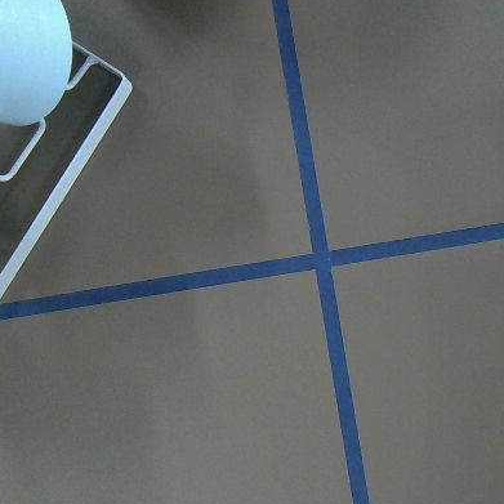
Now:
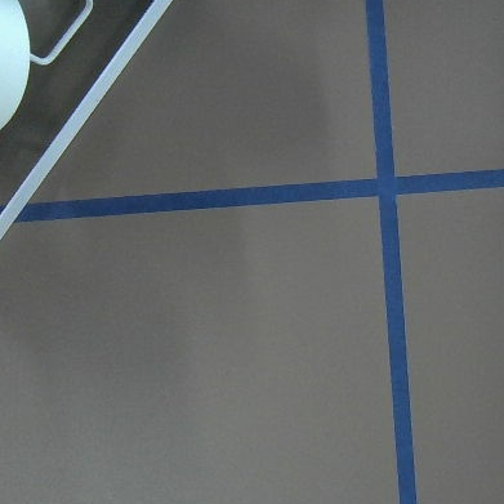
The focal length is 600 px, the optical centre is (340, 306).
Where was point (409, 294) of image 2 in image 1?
[351, 355]
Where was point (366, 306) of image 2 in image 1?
[313, 369]
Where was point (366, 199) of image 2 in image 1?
[304, 272]
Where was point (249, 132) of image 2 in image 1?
[194, 222]
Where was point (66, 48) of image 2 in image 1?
[24, 164]
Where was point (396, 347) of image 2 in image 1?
[344, 405]
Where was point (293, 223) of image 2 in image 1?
[240, 300]
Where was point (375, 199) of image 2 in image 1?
[313, 272]
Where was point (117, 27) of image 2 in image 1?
[70, 142]
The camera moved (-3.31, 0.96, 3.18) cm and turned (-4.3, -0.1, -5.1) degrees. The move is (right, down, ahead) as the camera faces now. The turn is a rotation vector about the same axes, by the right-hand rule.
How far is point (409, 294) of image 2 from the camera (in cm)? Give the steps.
Match in image 1: (351, 355)
Lens distortion: small
Without the rotation = (351, 355) rotated by (4.3, 0.1, 5.1) degrees = (350, 311)
Shift in x = 350 - 409 = -59 px
Pixels from centre = 350 - 340 = 10 px
Depth = (focal length * move right - pixels from centre * move ahead) / shift = (600 * (-3.31) - 10 * 3.18) / (-59) = (-1986 - 31.8) / (-59) = -2017.8 / (-59) = 34.2 cm
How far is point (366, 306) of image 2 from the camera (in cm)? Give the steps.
Match in image 1: (313, 369)
Lens distortion: small
Without the rotation = (313, 369) rotated by (4.3, 0.1, 5.1) degrees = (311, 321)
Shift in x = 311 - 366 = -55 px
Pixels from centre = 311 - 340 = -29 px
Depth = (focal length * move right - pixels from centre * move ahead) / shift = (600 * (-3.31) - (-29) * 3.18) / (-55) = (-1986 - (-92.22)) / (-55) = -1893.78 / (-55) = 34.4 cm
